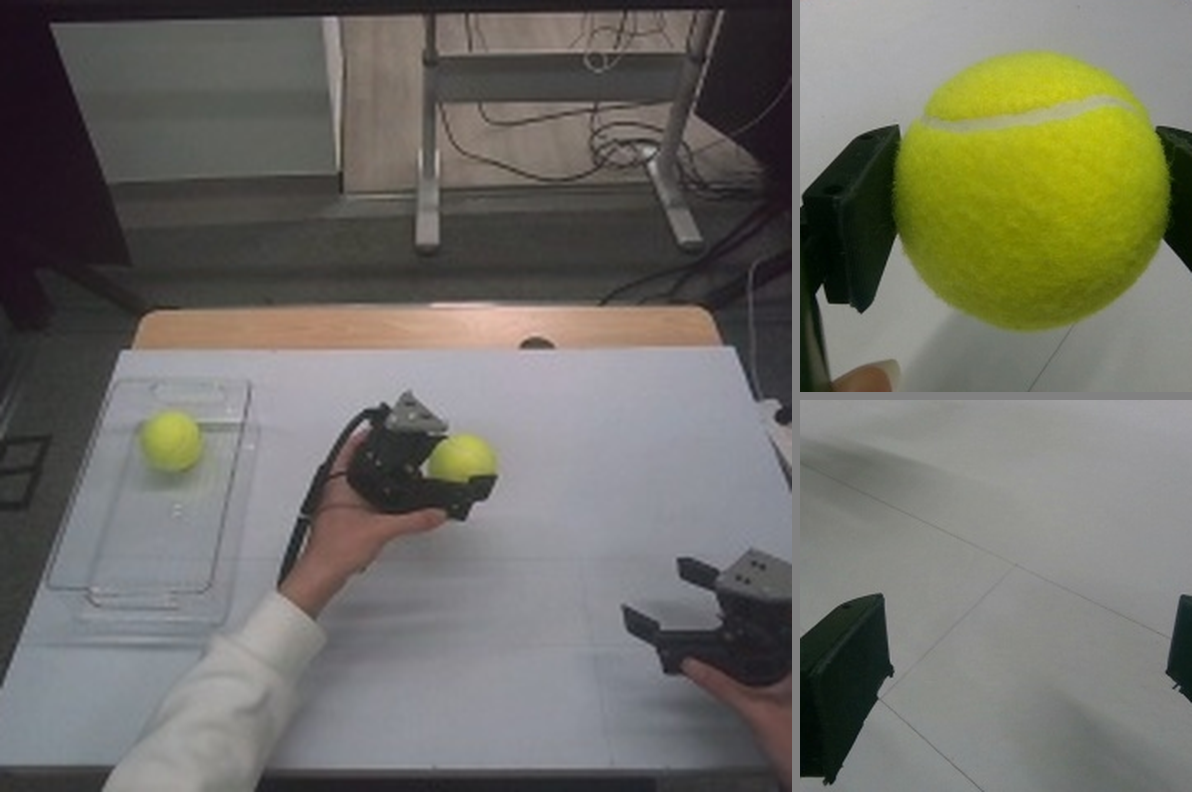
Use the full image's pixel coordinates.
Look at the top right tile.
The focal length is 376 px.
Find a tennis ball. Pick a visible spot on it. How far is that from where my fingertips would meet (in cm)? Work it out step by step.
Where the fingertips would meet: pixel (1018, 168), depth ~ 10.8 cm
Tennis ball: pixel (1032, 189), depth ~ 7.5 cm
Forward = object depth - fingertip depth = 7.5 - 10.8 = -3.3 cm
Right of the fingertips ~ 0.1 cm
Down from the fingertips ~ 0.5 cm
Distance = sqrt(forward**2 + right**2 + down**2) = sqrt((-3.3)**2 + 0.1**2 + 0.5**2) = 3.3 cm
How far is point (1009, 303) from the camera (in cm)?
8.2
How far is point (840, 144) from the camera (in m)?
0.220
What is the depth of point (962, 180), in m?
0.079
